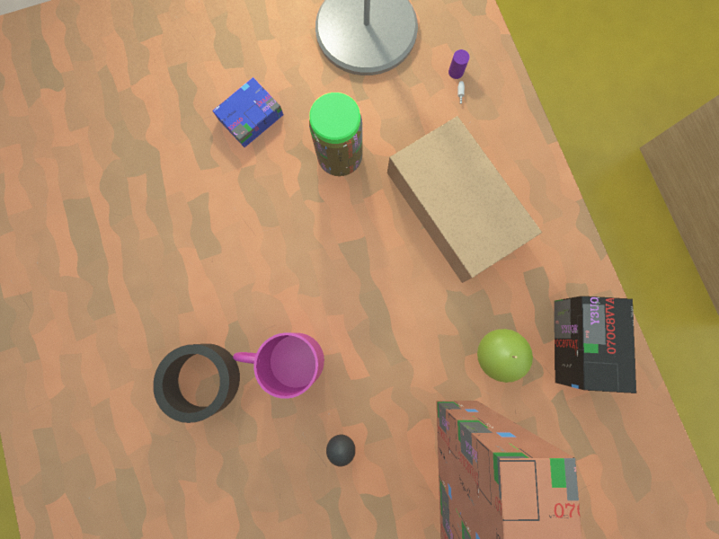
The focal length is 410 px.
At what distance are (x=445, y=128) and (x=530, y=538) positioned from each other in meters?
0.487

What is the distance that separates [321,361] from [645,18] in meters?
1.908

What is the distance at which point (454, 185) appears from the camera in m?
0.570

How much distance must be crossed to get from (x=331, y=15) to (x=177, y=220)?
405mm

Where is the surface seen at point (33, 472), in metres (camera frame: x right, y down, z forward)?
(-0.452, 0.282, 0.572)

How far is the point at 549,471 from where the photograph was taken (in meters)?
0.311

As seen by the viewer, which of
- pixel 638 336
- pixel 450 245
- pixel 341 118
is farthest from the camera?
pixel 638 336

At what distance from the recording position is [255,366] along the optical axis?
510 millimetres

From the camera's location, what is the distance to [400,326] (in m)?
0.599

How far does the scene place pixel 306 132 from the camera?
0.647 meters

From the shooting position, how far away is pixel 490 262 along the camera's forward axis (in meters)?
0.553

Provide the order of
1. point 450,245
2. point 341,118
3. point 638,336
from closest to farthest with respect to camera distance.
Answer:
point 341,118 → point 450,245 → point 638,336

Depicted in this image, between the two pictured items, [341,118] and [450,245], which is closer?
[341,118]

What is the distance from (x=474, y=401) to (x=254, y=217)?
1.370 ft

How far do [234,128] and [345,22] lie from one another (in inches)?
9.79

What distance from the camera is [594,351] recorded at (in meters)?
0.514

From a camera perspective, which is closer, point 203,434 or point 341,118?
point 341,118

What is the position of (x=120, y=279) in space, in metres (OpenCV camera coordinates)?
(-0.355, 0.015, 0.613)

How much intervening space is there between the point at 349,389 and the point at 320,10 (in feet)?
1.943

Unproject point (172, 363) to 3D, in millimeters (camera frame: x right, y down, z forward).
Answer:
(-250, 125, 550)

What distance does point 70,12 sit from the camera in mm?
682

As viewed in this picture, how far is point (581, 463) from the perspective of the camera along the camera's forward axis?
1.865ft
